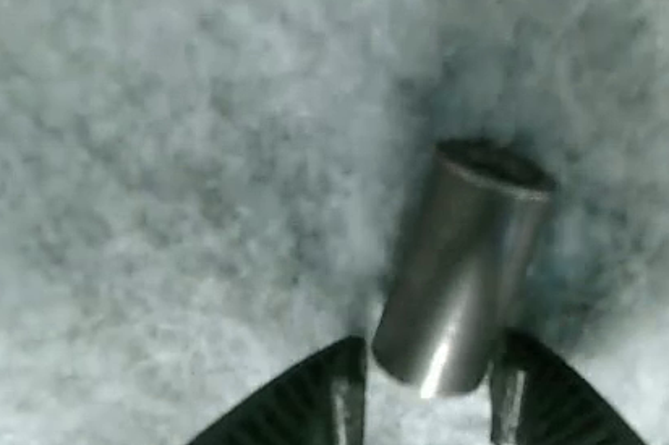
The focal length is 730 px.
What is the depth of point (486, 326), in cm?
10.5
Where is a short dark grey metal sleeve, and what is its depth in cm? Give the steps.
Position in the image: (462, 269)
Edges: (417, 387), (501, 147)
Size in pixels = √((501 − 417)² + (387 − 147)²) = 254 px
True size ≈ 3.7 cm
Depth = focal length × true size ÷ size in pixels = 730 × 3.7 ÷ 254 = 10.6 cm
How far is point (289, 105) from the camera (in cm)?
9.8
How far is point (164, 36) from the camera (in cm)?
9.5
